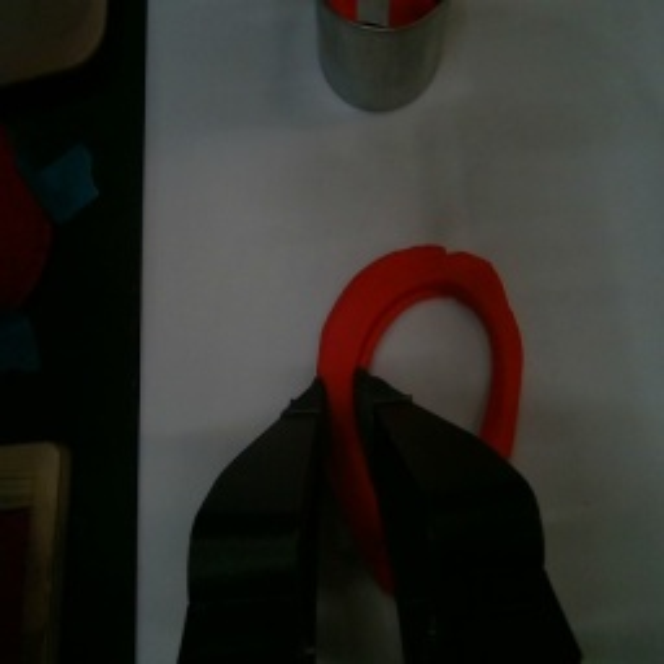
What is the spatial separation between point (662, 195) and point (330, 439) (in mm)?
150

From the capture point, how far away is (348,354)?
14.2 centimetres

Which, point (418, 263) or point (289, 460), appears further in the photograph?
point (418, 263)

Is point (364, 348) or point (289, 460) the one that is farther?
point (364, 348)

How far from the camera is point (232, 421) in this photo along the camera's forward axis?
5.90 inches

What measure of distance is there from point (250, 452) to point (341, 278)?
76mm

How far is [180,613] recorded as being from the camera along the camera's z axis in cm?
13.9

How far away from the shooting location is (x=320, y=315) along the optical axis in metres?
0.156

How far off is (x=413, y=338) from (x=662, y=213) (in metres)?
0.107

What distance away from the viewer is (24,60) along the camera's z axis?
177mm

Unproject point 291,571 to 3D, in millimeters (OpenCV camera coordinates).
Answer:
(-7, 31, 70)

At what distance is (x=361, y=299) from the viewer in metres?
0.147

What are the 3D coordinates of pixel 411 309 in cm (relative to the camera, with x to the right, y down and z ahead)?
(3.0, -0.6, 15.3)

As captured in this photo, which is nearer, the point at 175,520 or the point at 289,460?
the point at 289,460

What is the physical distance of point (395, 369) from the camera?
5.88 inches

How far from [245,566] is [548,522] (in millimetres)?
116

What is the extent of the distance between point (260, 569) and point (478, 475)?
0.043 m

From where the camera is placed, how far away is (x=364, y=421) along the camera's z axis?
0.423 ft

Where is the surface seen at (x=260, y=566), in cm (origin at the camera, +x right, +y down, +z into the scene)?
(-1.2, 3.0, 7.0)

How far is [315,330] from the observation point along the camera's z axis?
15.5 cm

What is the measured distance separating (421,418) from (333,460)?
39 mm
